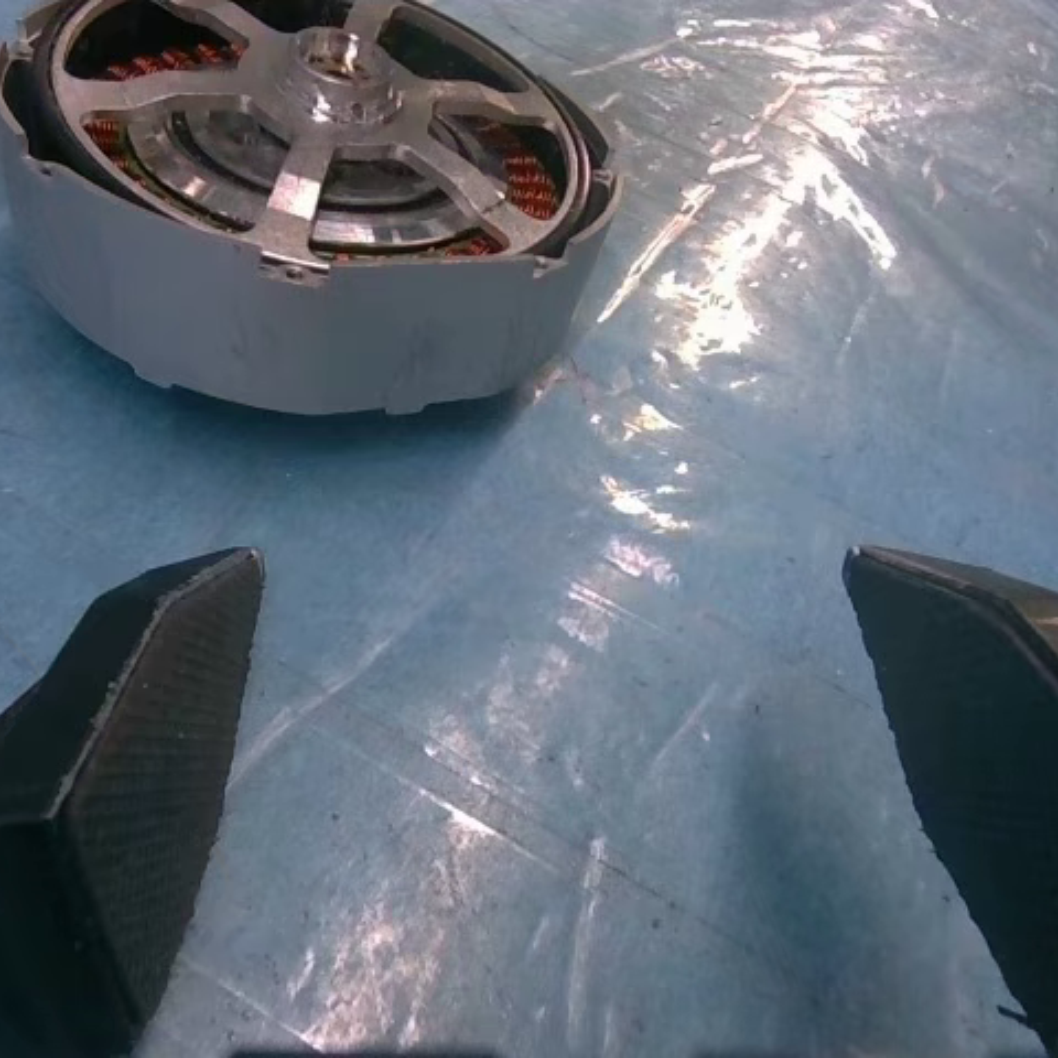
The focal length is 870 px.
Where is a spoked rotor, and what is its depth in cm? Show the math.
Location: (318, 124)
Endpoints: (12, 207), (613, 207)
Apparent size = 613 - 12 = 601 px
Real size ≈ 8.3 cm
Distance from the camera = focal length · real size / apparent size = 870 · 8.3 / 601 = 12.0 cm
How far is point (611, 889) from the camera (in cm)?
9.6
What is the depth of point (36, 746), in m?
0.063
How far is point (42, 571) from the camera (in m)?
0.108
